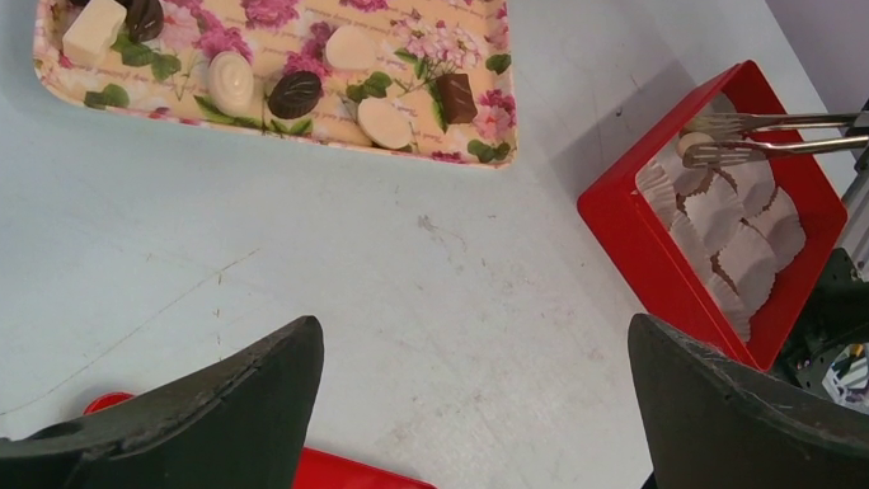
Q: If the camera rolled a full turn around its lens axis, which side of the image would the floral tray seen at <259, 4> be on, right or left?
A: left
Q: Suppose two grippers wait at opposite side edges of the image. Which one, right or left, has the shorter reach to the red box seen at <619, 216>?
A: right
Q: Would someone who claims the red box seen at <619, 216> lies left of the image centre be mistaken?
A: yes
